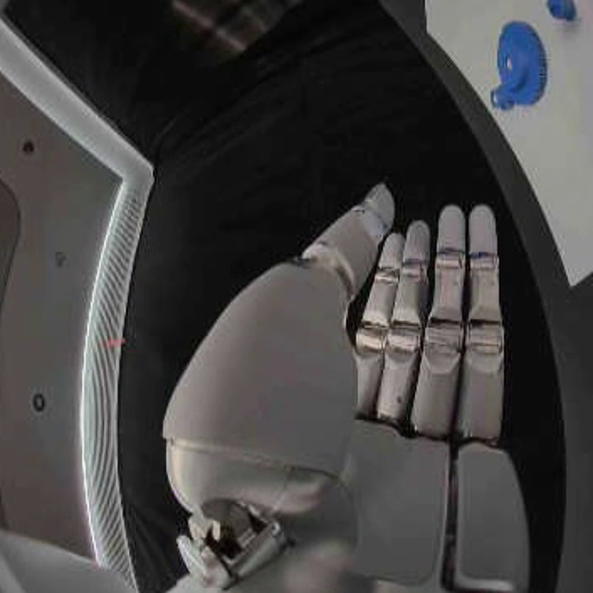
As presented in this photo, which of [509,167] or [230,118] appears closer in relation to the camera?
[509,167]

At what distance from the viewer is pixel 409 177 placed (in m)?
0.601

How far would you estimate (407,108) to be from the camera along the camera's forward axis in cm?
63.7

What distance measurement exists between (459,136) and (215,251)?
3.206 ft

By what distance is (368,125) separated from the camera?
69.8 cm

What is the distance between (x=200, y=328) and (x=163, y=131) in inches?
46.57

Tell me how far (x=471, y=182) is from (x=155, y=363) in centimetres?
143.9

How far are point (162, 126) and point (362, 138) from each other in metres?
1.355

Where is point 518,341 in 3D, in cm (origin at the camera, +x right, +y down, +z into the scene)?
(47.8, 8.7, 33.8)

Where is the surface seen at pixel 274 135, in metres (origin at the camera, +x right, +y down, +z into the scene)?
(-0.109, -0.566, 0.906)

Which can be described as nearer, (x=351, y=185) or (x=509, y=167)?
(x=509, y=167)

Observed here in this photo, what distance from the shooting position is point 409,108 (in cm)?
63.4

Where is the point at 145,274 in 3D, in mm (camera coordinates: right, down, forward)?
(-926, -98, 1233)

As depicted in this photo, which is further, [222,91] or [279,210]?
[222,91]

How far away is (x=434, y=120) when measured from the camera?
58.3 cm

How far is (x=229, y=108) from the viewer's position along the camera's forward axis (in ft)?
3.731

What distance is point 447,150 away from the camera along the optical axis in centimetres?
54.8

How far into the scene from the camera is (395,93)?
668 millimetres

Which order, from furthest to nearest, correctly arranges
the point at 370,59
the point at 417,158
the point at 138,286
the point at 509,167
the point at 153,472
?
the point at 138,286
the point at 153,472
the point at 370,59
the point at 417,158
the point at 509,167

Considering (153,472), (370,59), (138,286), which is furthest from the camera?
(138,286)

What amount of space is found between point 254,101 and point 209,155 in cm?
33.8

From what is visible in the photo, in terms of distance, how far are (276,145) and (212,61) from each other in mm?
614

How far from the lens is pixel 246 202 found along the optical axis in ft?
2.959
